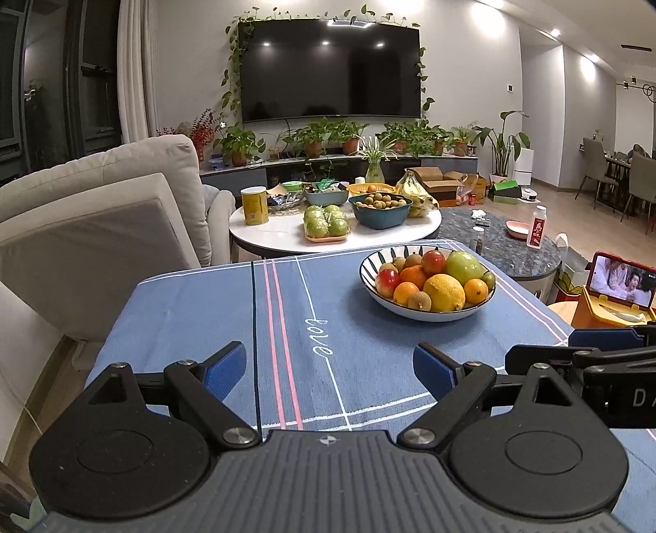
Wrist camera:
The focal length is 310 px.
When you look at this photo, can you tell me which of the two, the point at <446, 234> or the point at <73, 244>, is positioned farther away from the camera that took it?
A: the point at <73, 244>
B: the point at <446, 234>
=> B
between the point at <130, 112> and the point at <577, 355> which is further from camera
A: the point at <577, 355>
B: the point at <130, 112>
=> B
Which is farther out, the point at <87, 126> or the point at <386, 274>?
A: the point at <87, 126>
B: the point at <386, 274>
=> A
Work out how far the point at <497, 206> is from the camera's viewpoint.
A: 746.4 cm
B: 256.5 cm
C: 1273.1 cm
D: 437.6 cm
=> B
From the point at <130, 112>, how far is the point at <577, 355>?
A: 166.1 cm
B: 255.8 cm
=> B
